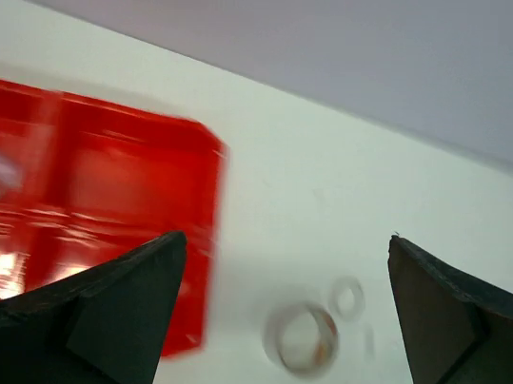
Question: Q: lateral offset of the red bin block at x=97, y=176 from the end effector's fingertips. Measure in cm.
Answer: 22.1 centimetres left

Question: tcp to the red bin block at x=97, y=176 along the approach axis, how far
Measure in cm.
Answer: 20.0 centimetres

